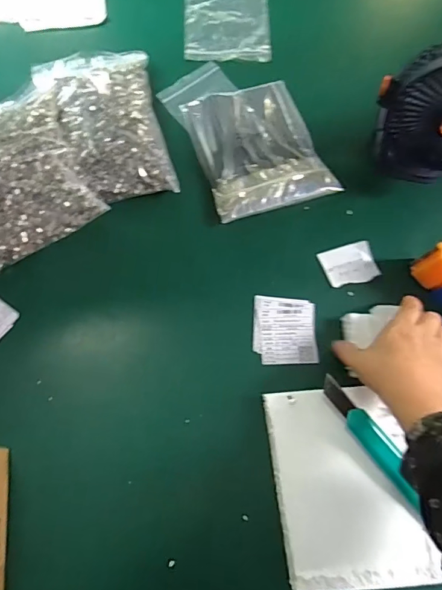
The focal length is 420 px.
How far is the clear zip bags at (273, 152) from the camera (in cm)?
54.2
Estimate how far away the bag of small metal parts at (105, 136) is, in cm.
54.4
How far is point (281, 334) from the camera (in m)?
0.463
